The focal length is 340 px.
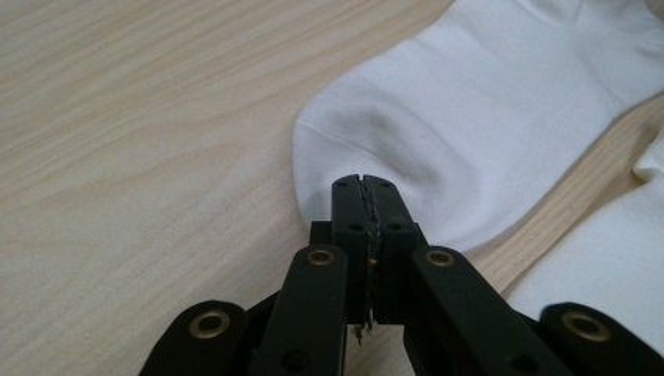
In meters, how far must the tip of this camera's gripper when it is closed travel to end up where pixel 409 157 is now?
0.02

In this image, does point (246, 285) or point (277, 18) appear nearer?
point (246, 285)

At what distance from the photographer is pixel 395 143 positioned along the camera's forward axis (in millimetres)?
109

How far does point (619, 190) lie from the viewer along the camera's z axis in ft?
0.41

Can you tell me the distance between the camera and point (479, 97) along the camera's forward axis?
138 mm

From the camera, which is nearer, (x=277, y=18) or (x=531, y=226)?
(x=531, y=226)

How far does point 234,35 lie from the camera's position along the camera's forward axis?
0.473 feet

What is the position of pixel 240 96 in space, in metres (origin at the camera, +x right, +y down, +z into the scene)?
(-0.035, -0.035, 0.132)

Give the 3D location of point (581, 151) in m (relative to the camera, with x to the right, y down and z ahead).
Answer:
(0.098, -0.014, 0.131)

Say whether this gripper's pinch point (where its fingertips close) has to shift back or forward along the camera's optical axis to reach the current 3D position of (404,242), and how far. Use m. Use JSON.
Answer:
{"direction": "back", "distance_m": 0.038}

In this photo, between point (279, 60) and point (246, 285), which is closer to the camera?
point (246, 285)

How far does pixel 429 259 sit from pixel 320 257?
2.3cm

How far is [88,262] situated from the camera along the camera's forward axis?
0.341 ft

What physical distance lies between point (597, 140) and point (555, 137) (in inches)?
0.68

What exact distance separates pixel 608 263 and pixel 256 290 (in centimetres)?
11.4

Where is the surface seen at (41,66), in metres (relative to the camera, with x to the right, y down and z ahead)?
(-0.113, -0.047, 0.132)

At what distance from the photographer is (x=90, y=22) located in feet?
0.47

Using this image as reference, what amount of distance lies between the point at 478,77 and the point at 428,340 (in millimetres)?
117

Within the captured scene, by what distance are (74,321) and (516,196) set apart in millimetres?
147

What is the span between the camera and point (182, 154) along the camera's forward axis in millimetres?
120

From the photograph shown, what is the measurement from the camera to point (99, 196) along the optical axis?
113 mm

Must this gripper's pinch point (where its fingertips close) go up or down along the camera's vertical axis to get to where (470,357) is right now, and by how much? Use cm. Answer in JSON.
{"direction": "down", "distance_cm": 1.8}

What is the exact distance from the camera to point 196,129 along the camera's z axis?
0.410ft

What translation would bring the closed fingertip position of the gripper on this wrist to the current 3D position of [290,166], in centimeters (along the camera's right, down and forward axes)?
(-2.4, -1.4, 0.3)

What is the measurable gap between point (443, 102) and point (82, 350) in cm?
14.6

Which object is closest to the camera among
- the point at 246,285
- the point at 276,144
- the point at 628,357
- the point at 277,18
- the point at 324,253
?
the point at 628,357

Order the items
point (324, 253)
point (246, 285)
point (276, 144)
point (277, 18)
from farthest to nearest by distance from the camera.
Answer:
1. point (277, 18)
2. point (276, 144)
3. point (246, 285)
4. point (324, 253)
